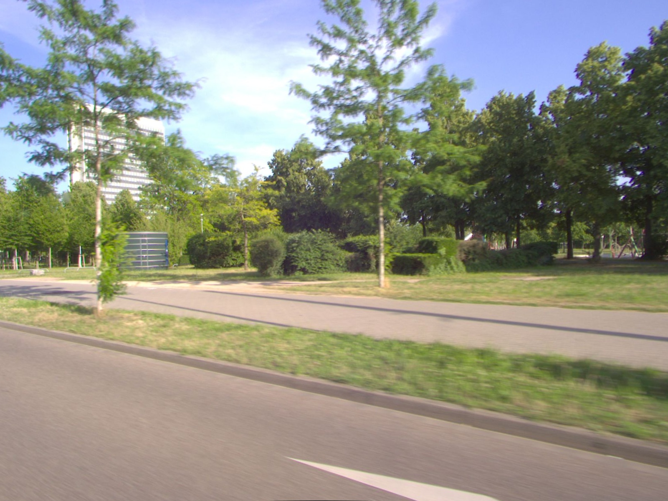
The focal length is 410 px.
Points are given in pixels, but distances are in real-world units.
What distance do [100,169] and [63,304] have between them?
4460 mm

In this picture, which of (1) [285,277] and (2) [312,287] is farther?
(1) [285,277]

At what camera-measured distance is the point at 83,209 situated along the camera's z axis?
53288 millimetres

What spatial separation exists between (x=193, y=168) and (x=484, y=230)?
2253 centimetres

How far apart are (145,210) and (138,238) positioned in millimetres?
14416

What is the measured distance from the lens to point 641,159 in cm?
2329

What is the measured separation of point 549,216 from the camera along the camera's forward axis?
24.5 metres

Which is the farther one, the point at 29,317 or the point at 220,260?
the point at 220,260

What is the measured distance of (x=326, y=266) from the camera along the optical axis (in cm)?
2117

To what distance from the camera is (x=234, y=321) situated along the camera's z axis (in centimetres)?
798

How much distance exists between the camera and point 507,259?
22200 millimetres

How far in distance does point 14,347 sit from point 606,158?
27.7m

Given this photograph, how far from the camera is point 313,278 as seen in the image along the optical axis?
60.0 ft

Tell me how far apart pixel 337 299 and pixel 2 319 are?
7874mm

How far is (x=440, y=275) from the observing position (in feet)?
61.6

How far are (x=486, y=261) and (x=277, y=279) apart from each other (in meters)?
10.5

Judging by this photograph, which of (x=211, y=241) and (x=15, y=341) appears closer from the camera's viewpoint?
(x=15, y=341)

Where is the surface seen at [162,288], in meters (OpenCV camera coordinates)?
(-6.27, 1.34, 14.68)

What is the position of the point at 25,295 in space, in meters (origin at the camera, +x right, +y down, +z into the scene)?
(-10.67, 1.50, 13.75)

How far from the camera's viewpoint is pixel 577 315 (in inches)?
311

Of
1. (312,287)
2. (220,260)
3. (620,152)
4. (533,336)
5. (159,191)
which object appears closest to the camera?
(533,336)

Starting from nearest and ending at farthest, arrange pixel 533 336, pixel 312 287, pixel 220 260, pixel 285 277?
pixel 533 336, pixel 312 287, pixel 285 277, pixel 220 260

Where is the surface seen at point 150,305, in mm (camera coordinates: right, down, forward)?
(-4401, 1266, 9643)
